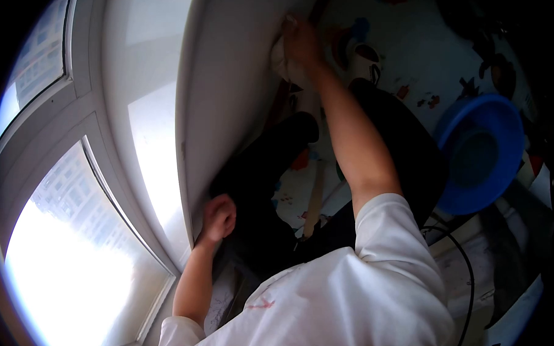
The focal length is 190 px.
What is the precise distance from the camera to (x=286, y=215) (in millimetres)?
1139

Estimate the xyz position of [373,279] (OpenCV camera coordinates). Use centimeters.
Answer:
(9.7, 10.7, 14.9)

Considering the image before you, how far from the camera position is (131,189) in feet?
0.848

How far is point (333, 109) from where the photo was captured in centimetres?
28.0

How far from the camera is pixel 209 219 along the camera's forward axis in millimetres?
327

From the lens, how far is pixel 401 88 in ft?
1.715

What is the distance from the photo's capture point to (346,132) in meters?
0.267

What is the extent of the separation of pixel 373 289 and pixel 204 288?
33.4 cm

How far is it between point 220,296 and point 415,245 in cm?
111.8

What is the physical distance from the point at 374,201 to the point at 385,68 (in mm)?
576

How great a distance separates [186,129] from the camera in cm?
14.5

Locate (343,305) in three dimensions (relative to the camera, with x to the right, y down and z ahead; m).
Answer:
(0.068, 0.135, 0.147)

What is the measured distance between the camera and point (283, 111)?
2.445 ft

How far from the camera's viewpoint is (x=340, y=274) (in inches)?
7.29

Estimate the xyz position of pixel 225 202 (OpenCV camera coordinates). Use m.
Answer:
(-0.097, 0.055, 0.338)
